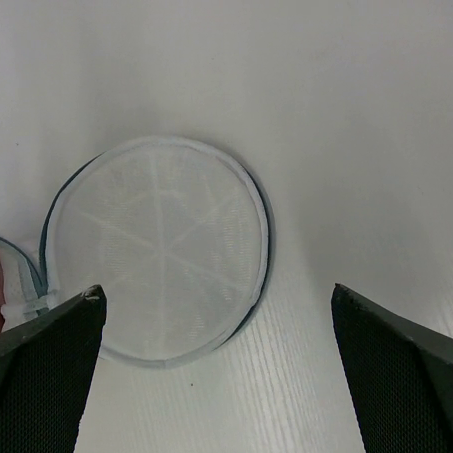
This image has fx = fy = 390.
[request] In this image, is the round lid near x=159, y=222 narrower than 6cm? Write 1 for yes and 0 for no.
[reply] 0
